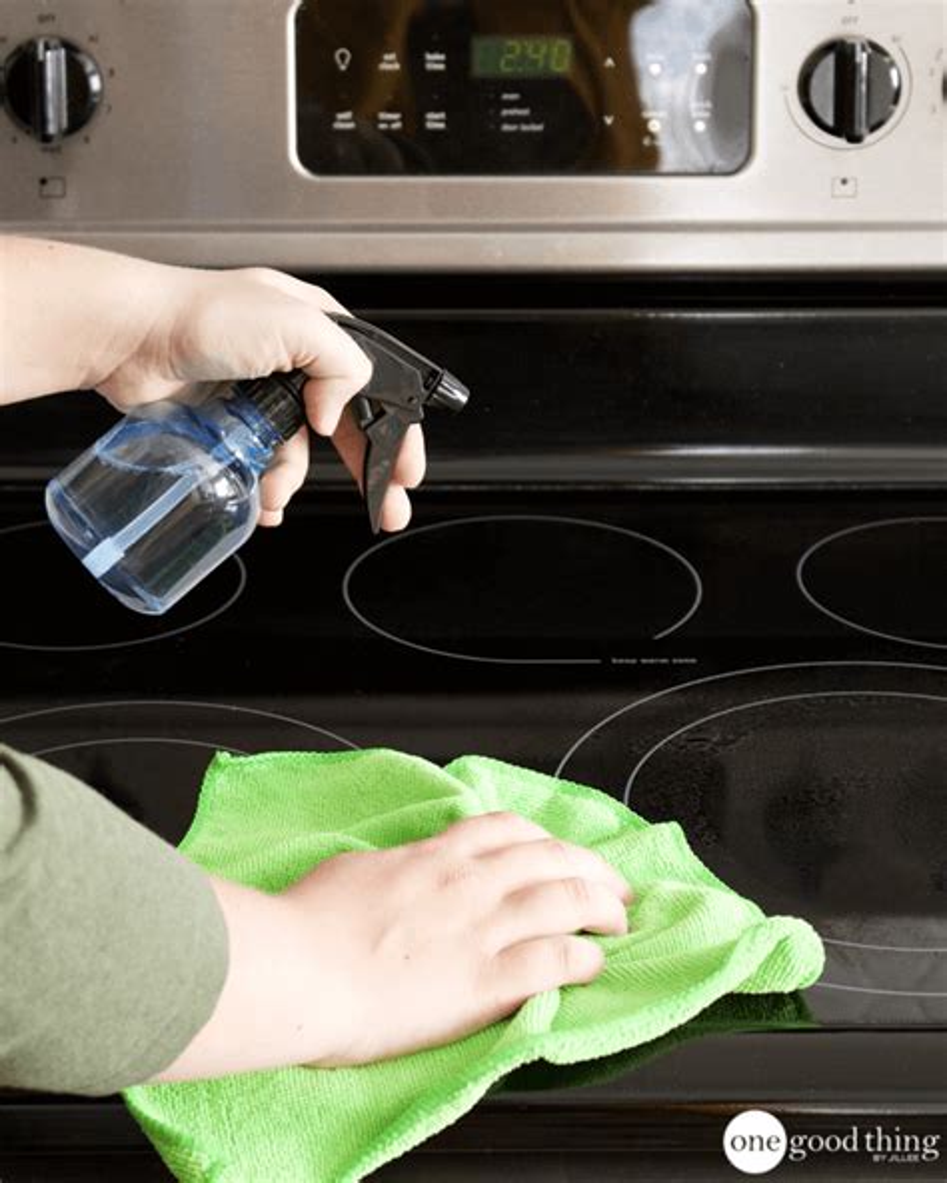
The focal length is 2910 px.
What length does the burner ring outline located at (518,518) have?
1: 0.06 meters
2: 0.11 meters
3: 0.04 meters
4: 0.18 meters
4

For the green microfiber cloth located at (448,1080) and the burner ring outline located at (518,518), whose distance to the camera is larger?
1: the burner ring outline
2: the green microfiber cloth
1

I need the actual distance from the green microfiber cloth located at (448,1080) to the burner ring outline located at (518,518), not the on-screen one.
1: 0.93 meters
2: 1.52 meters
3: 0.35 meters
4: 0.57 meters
4

